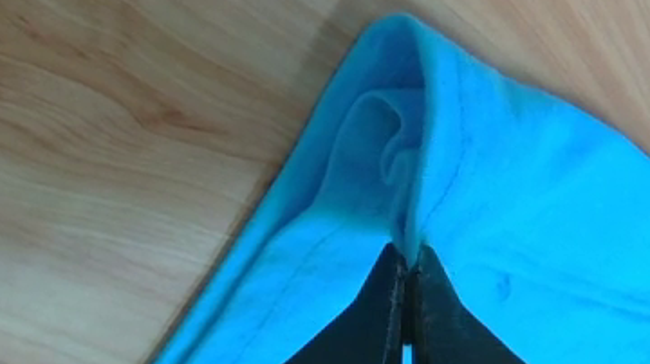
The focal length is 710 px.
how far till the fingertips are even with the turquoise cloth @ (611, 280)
4.9 centimeters

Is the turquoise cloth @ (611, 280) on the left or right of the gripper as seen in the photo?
right

